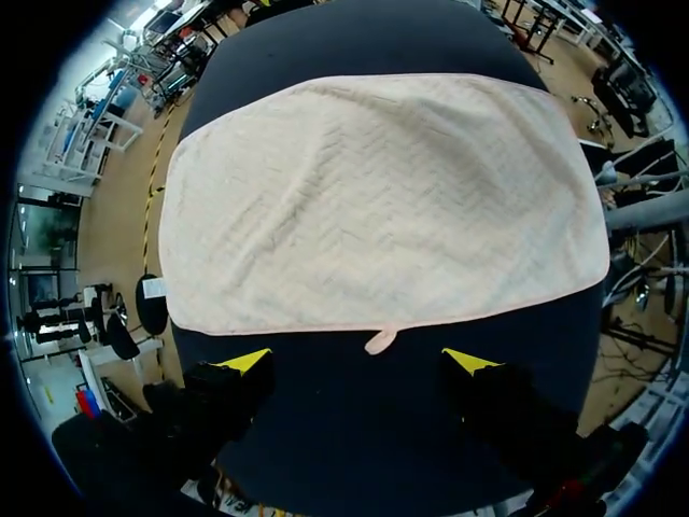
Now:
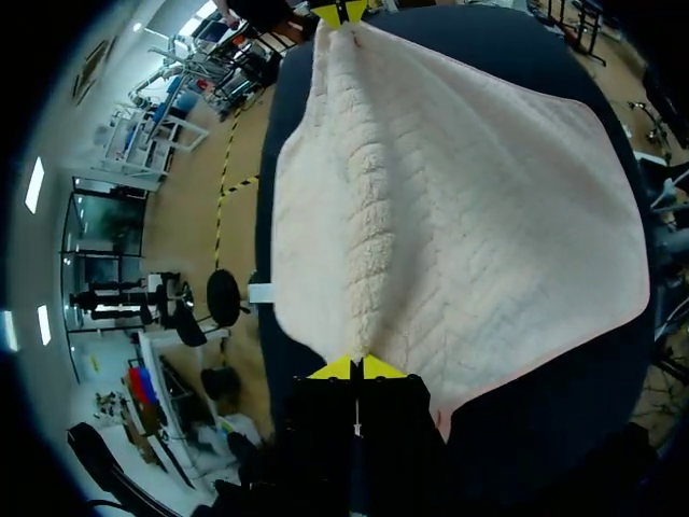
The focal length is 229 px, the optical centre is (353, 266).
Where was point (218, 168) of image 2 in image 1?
[147, 168]
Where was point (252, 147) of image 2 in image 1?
hidden
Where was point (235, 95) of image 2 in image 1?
[171, 90]
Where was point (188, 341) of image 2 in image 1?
[124, 356]
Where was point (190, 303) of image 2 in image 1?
[124, 315]
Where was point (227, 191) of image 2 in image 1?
[155, 191]
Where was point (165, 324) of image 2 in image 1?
[103, 341]
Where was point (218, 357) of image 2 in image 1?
[156, 370]
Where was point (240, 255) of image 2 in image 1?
hidden
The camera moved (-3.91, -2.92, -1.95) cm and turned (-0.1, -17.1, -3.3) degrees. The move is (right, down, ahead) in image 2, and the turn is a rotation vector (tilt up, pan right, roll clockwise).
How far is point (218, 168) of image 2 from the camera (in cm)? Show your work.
Same point in image 1: (147, 168)
Lens distortion: too large to triangulate
Depth by eye ≈ 162.1 cm
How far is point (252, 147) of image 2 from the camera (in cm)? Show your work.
Same point in image 1: hidden, so can't triangulate
Depth by eye ≈ 142.7 cm
